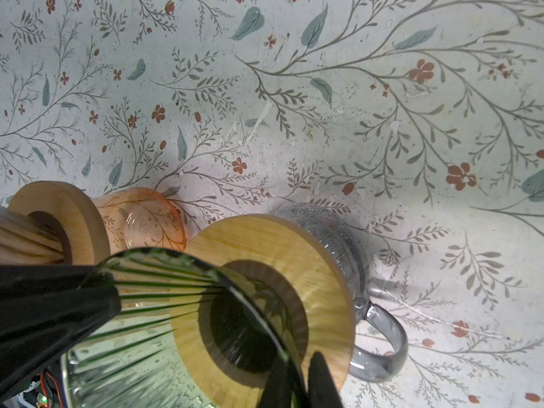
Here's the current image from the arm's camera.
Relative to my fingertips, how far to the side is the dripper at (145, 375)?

Left 66 mm

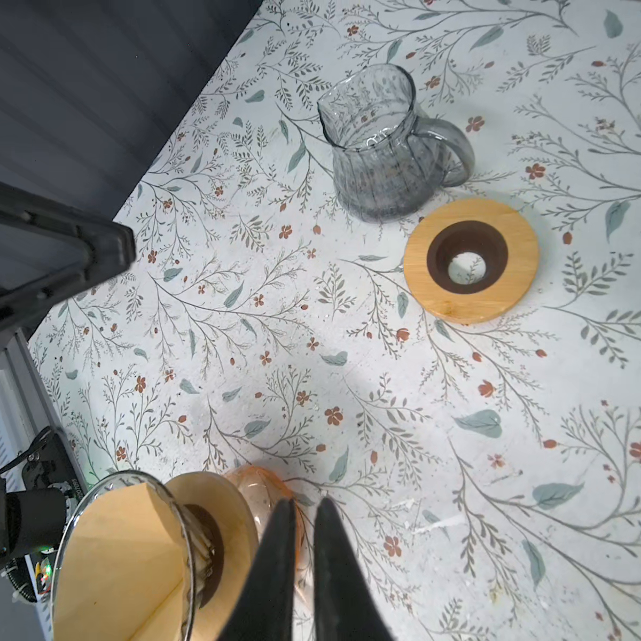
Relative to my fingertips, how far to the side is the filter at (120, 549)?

Left 116 mm

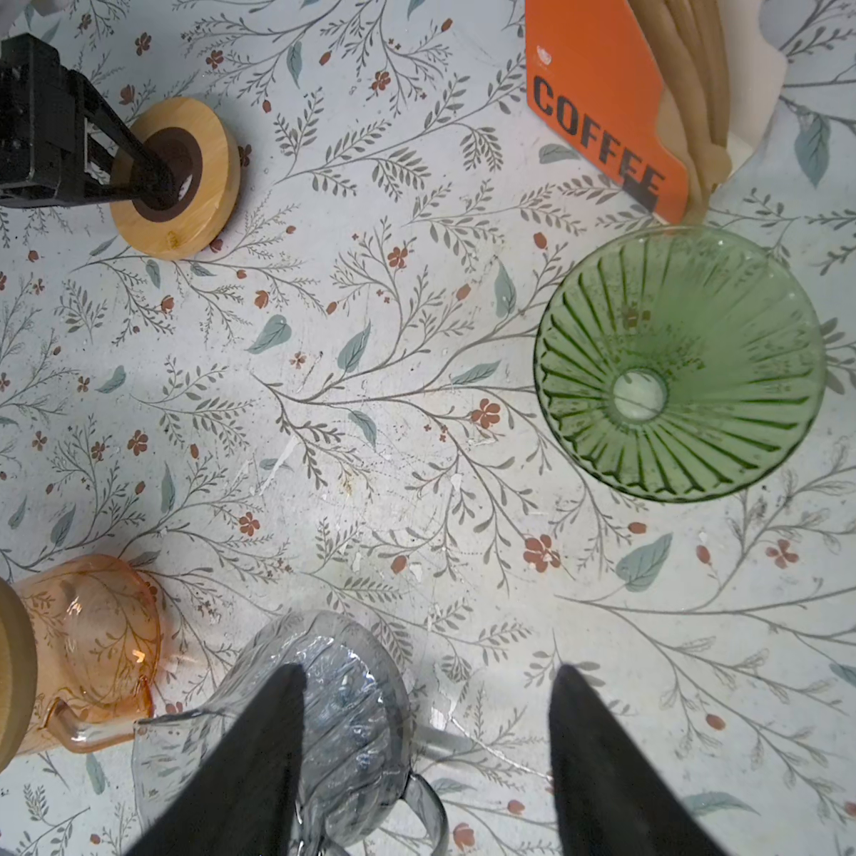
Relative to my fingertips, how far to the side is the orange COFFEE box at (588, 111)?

Right 83 mm

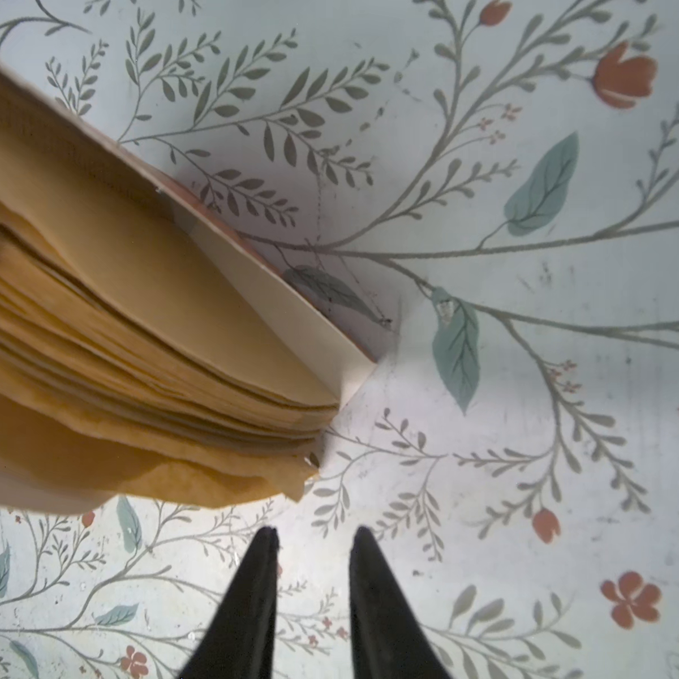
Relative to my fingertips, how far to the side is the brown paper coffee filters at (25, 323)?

Left 53 mm

